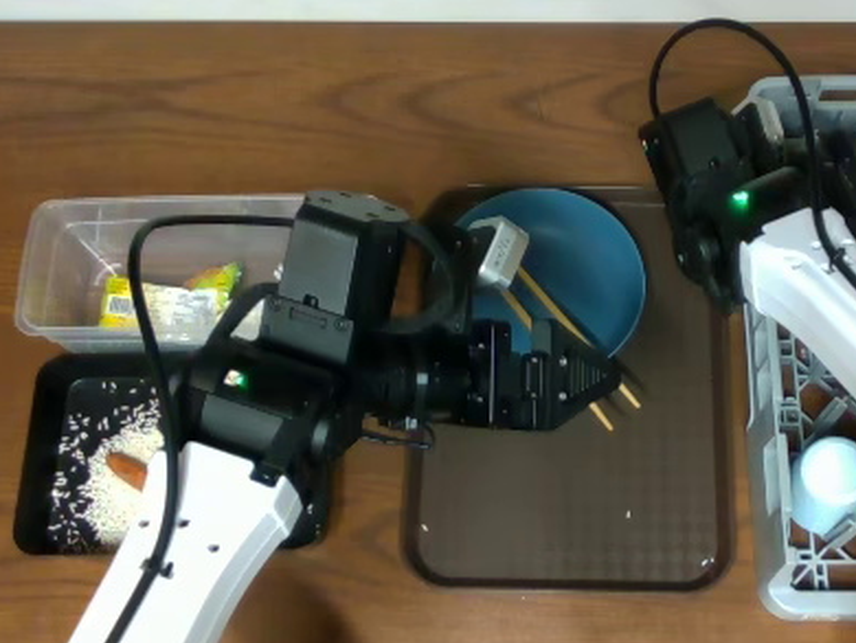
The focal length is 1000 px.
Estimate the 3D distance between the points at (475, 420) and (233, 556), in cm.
18.2
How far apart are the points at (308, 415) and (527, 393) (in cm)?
15.1
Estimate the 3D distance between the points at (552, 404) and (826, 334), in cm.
16.2
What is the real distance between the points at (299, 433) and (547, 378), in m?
0.16
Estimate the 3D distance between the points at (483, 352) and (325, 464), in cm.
13.0
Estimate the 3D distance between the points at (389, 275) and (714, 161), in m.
0.27
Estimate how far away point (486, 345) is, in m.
0.58
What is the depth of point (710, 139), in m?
0.70
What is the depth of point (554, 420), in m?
0.58
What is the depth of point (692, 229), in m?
0.65
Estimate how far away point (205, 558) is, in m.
0.44
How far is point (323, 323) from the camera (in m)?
0.52
